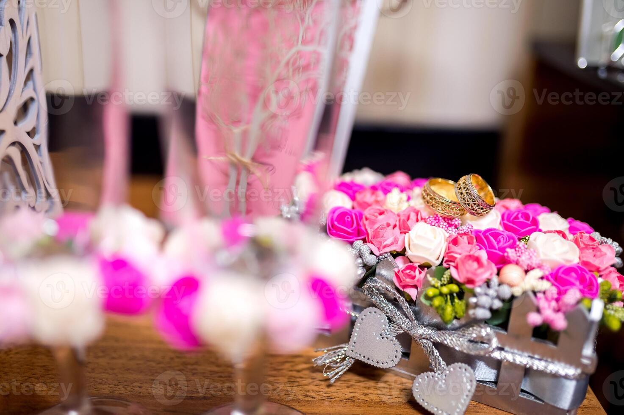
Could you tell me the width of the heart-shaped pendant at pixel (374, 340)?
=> Close to 1.1 inches.
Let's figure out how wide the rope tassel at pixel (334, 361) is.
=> I'd put it at 0.5 inches.
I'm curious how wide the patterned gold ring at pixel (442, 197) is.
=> About 0.9 inches, judging by the image.
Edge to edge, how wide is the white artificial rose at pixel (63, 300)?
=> Looks like 1.0 inches.
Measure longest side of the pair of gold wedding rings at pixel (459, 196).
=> Roughly 1.3 inches at its longest.
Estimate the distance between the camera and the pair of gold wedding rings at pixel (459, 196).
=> 12.8 inches.
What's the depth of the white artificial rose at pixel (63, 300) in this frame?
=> It's roughly 9.5 inches from the lens.
